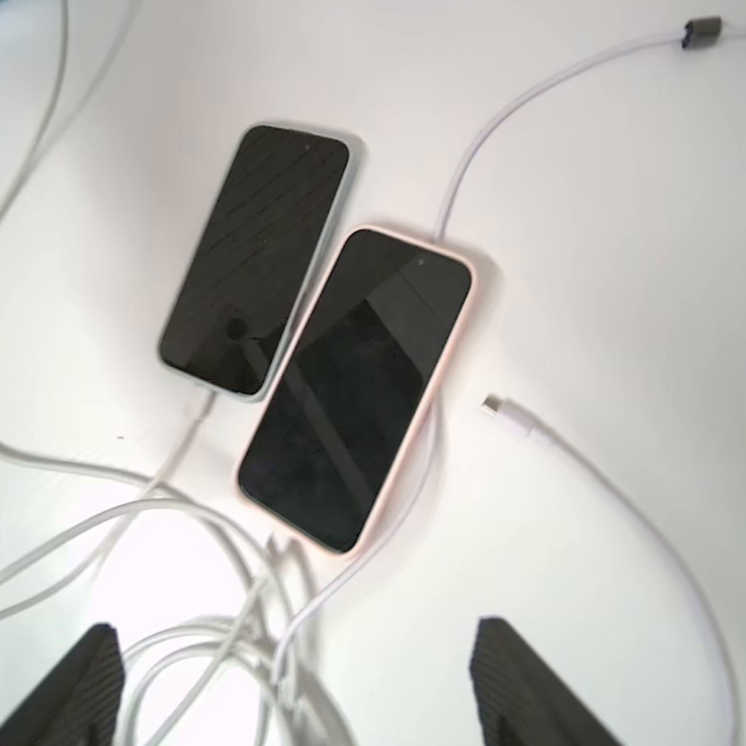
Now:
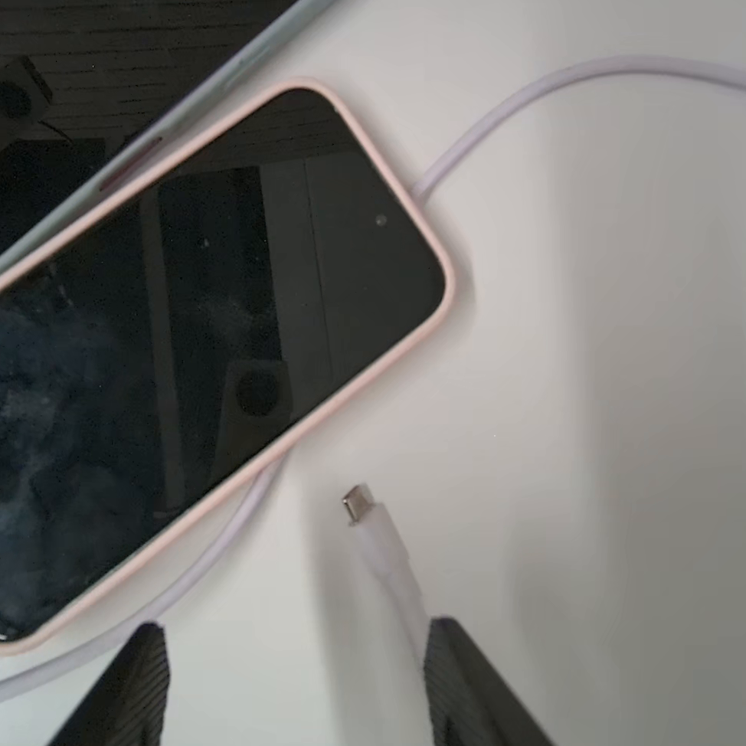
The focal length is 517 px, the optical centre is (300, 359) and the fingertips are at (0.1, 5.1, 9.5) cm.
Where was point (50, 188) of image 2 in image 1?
[271, 347]
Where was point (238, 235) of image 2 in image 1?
[358, 311]
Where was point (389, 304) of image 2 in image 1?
[449, 297]
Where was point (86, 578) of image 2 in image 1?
[369, 503]
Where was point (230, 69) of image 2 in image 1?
[319, 246]
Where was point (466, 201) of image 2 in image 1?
[465, 224]
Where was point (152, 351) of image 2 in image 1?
[346, 384]
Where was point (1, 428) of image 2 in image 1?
[299, 454]
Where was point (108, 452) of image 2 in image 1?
[348, 439]
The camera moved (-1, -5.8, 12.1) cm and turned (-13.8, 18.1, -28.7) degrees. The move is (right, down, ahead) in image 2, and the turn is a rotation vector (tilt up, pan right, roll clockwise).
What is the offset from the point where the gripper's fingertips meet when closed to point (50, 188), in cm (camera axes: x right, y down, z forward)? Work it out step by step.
Same point in image 1: (271, 347)
Lens distortion: small
Corrected for the turn = (271, 347) rotated by (13.8, -18.1, 28.7) degrees = (144, 161)
Shift in x = 144 - 50 = 94 px
Pixels from centre = 144 - 300 = -156 px
Depth = (focal length * move right - pixels from centre * move ahead) / shift = (517 * (-1) - (-156) * 12.1) / 94 = (-517 - (-1887.6)) / 94 = 1370.6 / 94 = 14.6 cm
Right of the camera ≈ -7.0 cm
Down from the camera ≈ -4.5 cm
From the fingertips = (right, down, depth) - fingertips = (-7.0, -4.5, 14.6) - (0.1, 5.1, 9.5) = (-7.1, -9.6, 5.1) cm
Between the fingers? no
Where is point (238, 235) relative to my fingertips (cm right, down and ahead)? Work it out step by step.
Same point in image 1: (358, 311)
Lens distortion: small
Corrected for the turn = (358, 311) rotated by (13.8, -18.1, 28.7) degrees = (247, 178)
Shift in y = 178 - 235 = -57 px
Pixels from centre = 178 - 359 = -181 px
Depth = (focal length * move down - pixels from centre * move ahead) / shift = (517 * (-5.8) - (-181) * 12.1) / (-57) = (-2998.6 - (-2190.1)) / (-57) = -808.5 / (-57) = 14.2 cm
Right of the camera ≈ -1.7 cm
Down from the camera ≈ -3.2 cm
From the fingertips = (right, down, depth) - fingertips = (-1.7, -3.2, 14.2) - (0.1, 5.1, 9.5) = (-1.8, -8.3, 4.7) cm
Between the fingers? no
